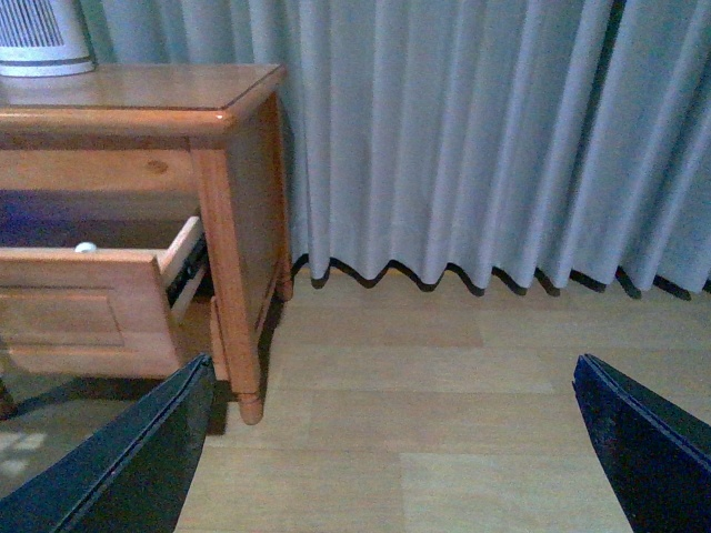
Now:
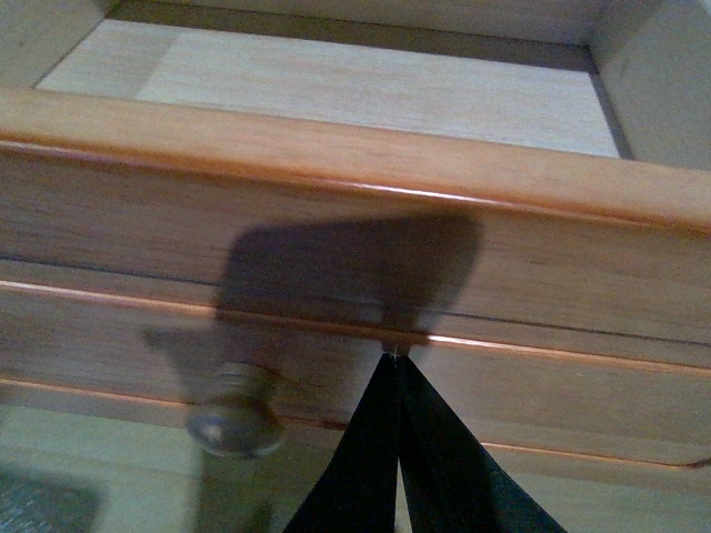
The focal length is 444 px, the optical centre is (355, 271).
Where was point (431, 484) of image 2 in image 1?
on the gripper
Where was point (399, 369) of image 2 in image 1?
on the gripper
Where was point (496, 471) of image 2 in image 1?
on the gripper
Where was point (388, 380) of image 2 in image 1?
on the gripper
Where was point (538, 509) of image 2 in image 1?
on the gripper
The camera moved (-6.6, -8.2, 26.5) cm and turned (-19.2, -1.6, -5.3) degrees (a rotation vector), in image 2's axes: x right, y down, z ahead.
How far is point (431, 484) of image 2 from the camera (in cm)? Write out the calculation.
In image 1: it moves with the camera, so can't triangulate
Estimated depth: about 6.8 cm
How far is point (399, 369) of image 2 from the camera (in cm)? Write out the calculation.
In image 1: it moves with the camera, so can't triangulate
Estimated depth: about 8.6 cm
